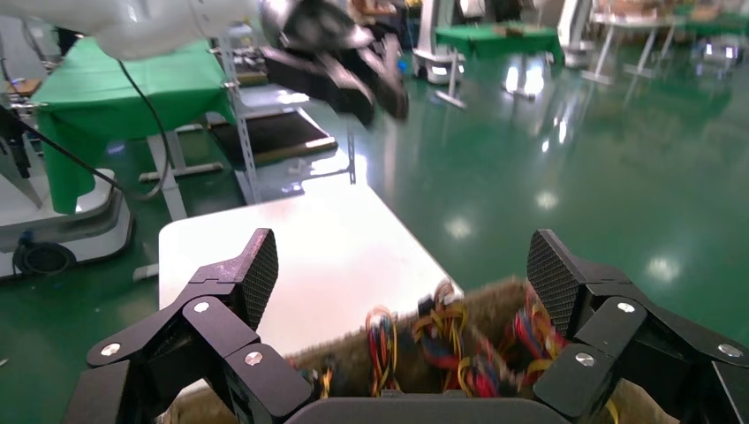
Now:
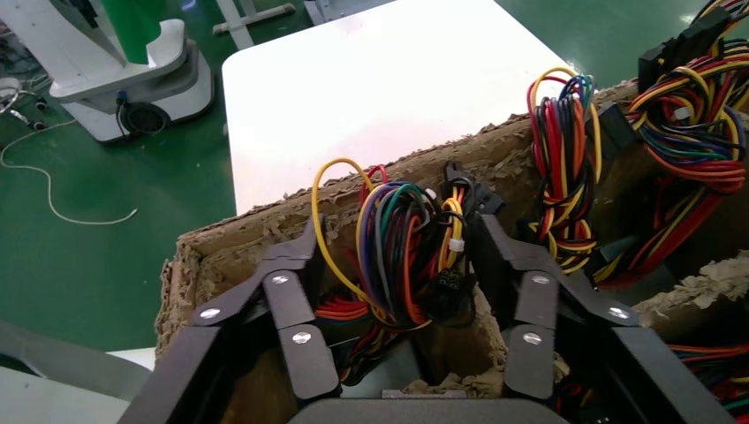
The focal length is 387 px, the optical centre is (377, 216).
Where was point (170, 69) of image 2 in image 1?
[91, 214]
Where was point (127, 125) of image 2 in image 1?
[21, 265]
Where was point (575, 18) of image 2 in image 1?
[446, 208]
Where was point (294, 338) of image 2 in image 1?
on the gripper
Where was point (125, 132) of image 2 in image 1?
[17, 272]
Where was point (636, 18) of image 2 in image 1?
[487, 212]
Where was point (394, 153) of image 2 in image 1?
[299, 321]
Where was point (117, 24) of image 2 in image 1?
[53, 179]
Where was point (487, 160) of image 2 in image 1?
[347, 354]
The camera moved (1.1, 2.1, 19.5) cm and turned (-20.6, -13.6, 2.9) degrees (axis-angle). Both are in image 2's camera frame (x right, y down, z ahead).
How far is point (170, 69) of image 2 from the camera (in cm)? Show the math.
Same point in image 1: (91, 214)
Lens distortion: small
With the camera's turn undone = (91, 214) rotated by (20.6, 13.6, -2.9) degrees = (199, 90)
Shift in x = 199 − 170 = 29 px
Pixels from centre = 199 − 377 = -178 px
Depth = (focal length × move right − pixels from centre × move ahead) ÷ shift = (387 × 1.1 − (-178) × 19.5) ÷ 29 = (425.7 − (-3471)) ÷ 29 = 3896.7 ÷ 29 = 134.4 cm
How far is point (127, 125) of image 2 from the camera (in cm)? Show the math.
Same point in image 1: (21, 265)
Lens distortion: small
With the camera's turn undone = (21, 265) rotated by (20.6, 13.6, -2.9) degrees = (159, 140)
Shift in x = 159 − 127 = 32 px
Pixels from centre = 159 − 377 = -218 px
Depth = (focal length × move right − pixels from centre × move ahead) ÷ shift = (387 × 1.1 − (-218) × 19.5) ÷ 32 = (425.7 − (-4251)) ÷ 32 = 4676.7 ÷ 32 = 146.1 cm
